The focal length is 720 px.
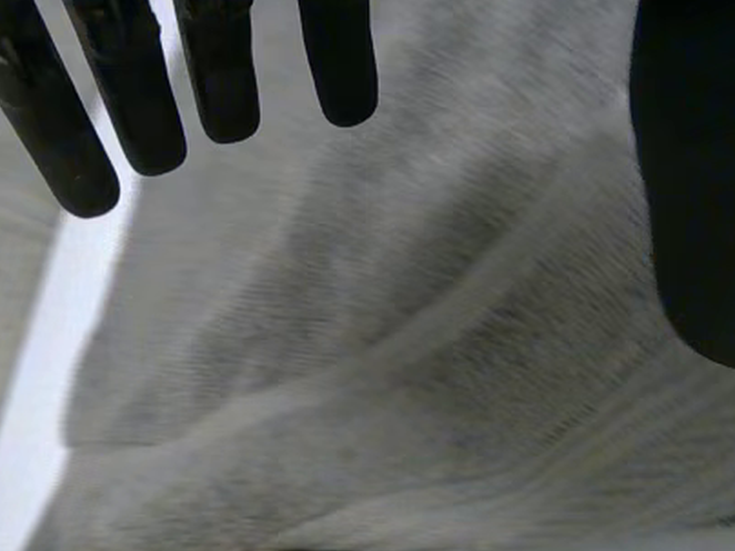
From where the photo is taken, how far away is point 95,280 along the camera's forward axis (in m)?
0.49

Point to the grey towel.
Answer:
[484, 384]

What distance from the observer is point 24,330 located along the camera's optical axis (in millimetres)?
573

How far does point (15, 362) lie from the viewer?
0.56m

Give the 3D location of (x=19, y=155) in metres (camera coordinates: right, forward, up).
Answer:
(-0.292, 0.591, 0.101)

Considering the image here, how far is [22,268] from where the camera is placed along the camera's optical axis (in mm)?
580

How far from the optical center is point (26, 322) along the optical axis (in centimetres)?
57.5

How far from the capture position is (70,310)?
19.97 inches

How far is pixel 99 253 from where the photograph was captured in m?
0.50

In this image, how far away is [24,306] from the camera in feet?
1.89
